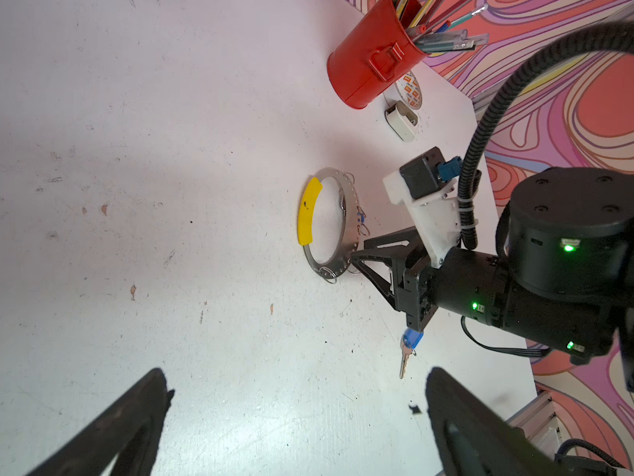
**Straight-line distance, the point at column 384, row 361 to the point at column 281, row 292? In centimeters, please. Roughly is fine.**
About 17 centimeters.

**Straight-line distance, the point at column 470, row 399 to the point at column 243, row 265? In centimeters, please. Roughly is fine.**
About 21 centimeters.

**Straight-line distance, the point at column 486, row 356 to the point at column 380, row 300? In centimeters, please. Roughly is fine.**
About 30 centimeters.

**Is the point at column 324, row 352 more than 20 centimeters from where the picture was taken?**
yes

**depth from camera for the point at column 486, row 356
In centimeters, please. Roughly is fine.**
Looks like 52 centimeters.

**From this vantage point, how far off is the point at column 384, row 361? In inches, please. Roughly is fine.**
Around 14 inches.

